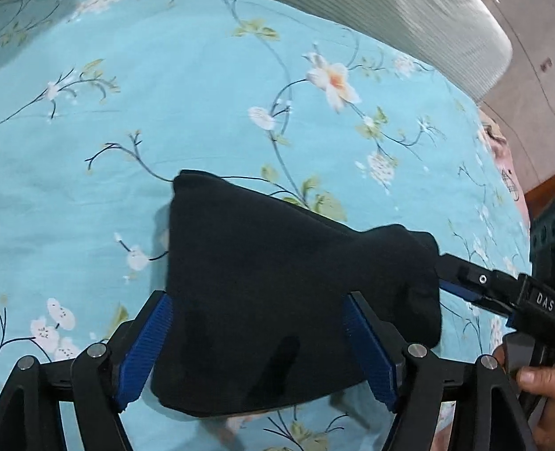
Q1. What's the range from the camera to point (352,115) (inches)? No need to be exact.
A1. 15 inches

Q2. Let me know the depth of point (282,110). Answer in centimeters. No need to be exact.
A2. 31 centimeters

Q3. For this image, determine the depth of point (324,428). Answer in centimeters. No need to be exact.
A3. 19 centimeters

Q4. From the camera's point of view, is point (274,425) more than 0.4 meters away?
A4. no

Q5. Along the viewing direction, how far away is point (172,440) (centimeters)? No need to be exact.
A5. 14 centimeters

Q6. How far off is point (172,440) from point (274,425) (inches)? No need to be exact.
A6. 3 inches

